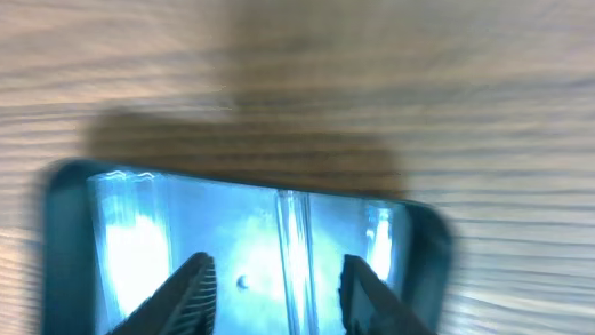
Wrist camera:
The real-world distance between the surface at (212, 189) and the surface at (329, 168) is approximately 6.1 centimetres.
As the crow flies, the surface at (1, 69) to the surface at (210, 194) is 13.0 centimetres.
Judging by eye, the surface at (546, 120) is 19.2 centimetres from the camera.
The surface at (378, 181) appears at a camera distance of 19.0 centimetres.
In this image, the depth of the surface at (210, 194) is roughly 19.3 centimetres.
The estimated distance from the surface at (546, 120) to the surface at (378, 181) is 8.8 centimetres.
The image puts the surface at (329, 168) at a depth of 18.9 centimetres.
